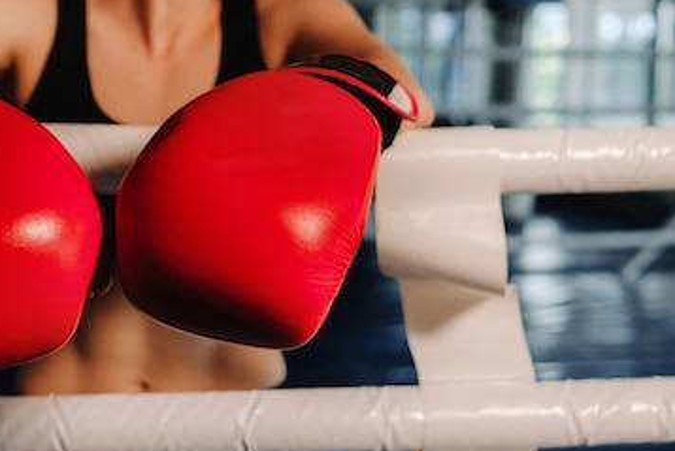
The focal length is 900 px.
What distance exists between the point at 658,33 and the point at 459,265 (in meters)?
9.67

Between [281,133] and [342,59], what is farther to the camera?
[342,59]

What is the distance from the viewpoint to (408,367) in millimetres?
2255

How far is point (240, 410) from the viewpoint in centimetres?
51

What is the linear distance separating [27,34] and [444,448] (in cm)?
46

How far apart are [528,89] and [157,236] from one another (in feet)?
31.9

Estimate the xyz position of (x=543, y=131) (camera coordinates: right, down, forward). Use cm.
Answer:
(12, -6, 54)

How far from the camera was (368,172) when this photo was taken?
442 millimetres

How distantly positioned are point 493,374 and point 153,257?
0.25 meters

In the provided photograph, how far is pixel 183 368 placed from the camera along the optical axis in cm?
73

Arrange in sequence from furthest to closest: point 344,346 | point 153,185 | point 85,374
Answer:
point 344,346 > point 85,374 > point 153,185

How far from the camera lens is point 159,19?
2.45 feet

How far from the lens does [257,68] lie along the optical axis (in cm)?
76

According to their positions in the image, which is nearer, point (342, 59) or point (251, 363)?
point (342, 59)

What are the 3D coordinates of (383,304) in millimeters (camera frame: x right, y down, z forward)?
(149, 258, 2935)

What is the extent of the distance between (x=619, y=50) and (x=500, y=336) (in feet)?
8.45

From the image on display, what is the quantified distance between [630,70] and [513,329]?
12321mm

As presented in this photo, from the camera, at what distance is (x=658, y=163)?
53 cm

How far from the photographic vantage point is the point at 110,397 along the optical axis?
0.52 meters

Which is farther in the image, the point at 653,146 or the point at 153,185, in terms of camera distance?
the point at 653,146

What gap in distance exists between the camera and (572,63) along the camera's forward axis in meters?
10.1

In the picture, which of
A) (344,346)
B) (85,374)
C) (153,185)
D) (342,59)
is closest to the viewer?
(153,185)

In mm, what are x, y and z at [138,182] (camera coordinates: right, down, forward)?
(-93, -20, 417)
